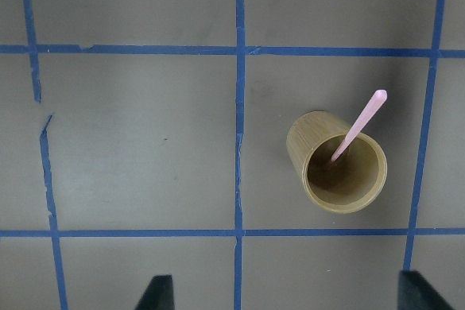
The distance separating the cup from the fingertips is 9.7 inches.
